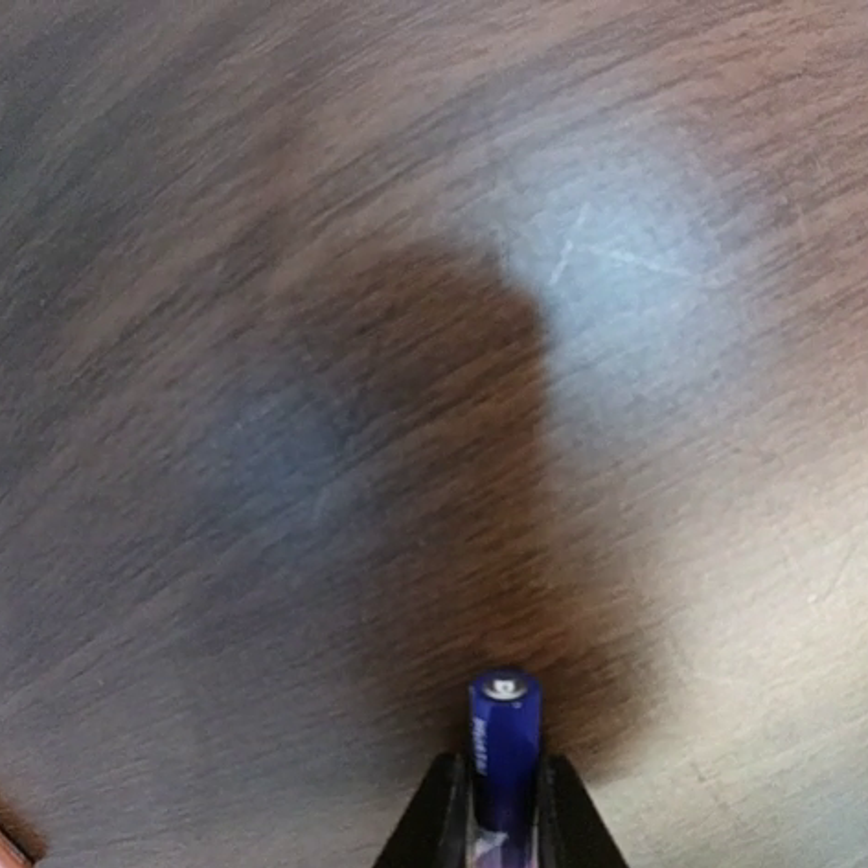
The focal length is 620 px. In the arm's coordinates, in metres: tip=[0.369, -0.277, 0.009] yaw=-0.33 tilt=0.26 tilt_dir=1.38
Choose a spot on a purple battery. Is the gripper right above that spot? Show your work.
Purple battery: at (506, 697)
Where the gripper would land: (502, 780)
Gap right in the image ≈ 0.001 m
Gap up in the image ≈ 0.019 m
Image right, in the arm's axes = (cos(yaw), sin(yaw)) = (cos(-0.33), sin(-0.33)) = (0.946, -0.324)
Image up, in the arm's axes = (-sin(yaw), cos(yaw)) = (0.324, 0.946)
Move = gap right * image right + gap up * image up = 0.001 * (0.946, -0.324) + 0.019 * (0.324, 0.946) = (0.007, 0.018) m
Target = tip + move = (0.369, -0.277) + (0.007, 0.018) = (0.376, -0.259) m
Length of the move = sqrt(0.007^2 + 0.018^2) = 0.019 m
Lined up (within 0.02 m)? 0.019 < 0.02, so yes
